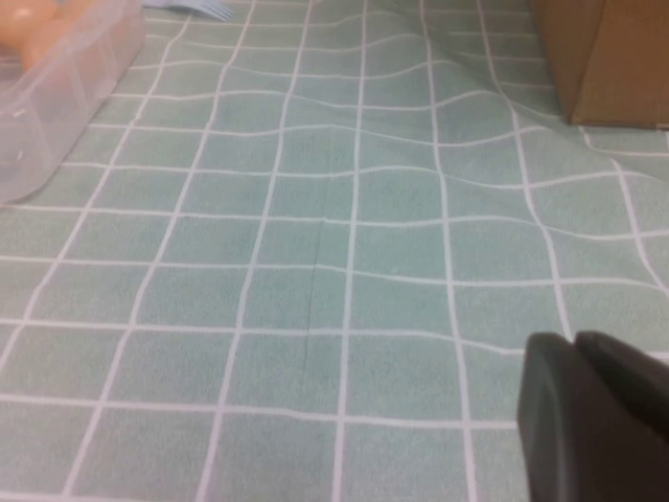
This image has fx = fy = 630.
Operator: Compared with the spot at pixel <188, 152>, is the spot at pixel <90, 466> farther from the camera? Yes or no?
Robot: no
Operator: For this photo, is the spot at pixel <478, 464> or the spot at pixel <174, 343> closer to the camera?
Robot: the spot at pixel <478, 464>
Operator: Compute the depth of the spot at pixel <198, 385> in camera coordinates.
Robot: 0.258m
